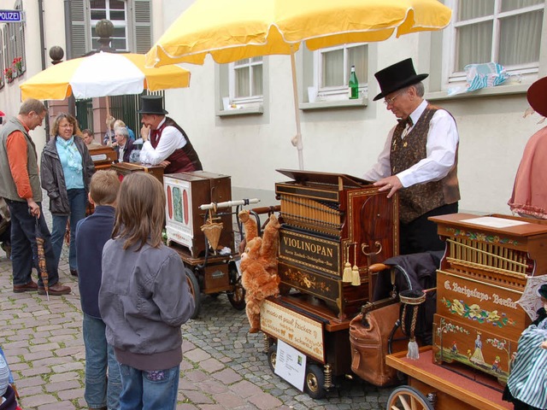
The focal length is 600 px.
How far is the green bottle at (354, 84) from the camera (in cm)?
701.2
